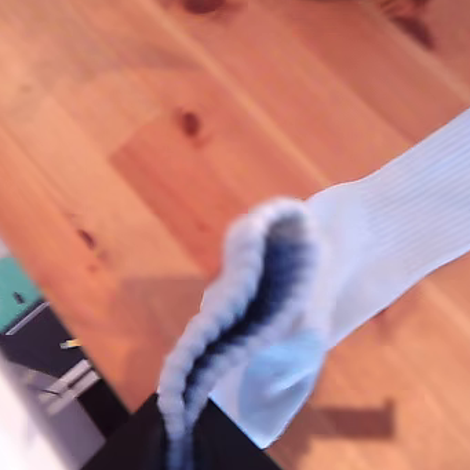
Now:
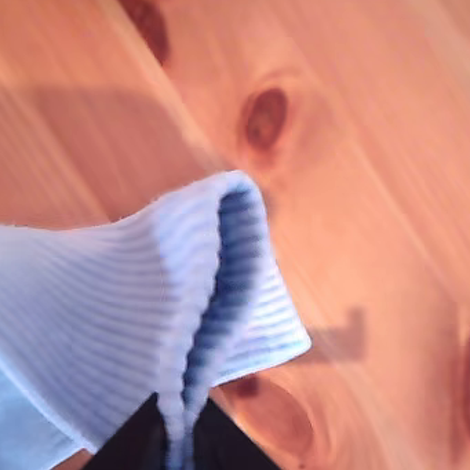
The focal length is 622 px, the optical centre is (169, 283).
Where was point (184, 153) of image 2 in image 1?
[452, 97]
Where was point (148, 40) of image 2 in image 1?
[418, 40]
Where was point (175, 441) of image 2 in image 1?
moved
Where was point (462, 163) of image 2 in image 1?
out of view
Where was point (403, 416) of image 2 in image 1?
out of view
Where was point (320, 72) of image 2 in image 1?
out of view
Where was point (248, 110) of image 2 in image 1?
out of view
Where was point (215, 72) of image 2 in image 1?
[465, 48]
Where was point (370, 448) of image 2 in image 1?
out of view
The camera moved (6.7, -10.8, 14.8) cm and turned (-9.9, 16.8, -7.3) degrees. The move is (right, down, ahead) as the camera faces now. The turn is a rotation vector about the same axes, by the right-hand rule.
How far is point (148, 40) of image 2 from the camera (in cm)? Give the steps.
Same point in image 1: (418, 40)
Lens distortion: small
With the camera's turn undone = (418, 40) rotated by (9.9, -16.8, 7.3) degrees = (270, -45)
Parallax in x = 270 - 148 = 122 px
Pixels from centre = 270 - 169 = 101 px
Depth = (focal length * move right - pixels from centre * move ahead) / parallax = (622 * 6.7 - 101 * 14.8) / 122 = (4167.4 - 1494.8) / 122 = 2672.6 / 122 = 21.9 cm
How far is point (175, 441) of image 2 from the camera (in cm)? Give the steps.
Same point in image 1: it moved, so can't triangulate
Estimated depth: about 11.2 cm
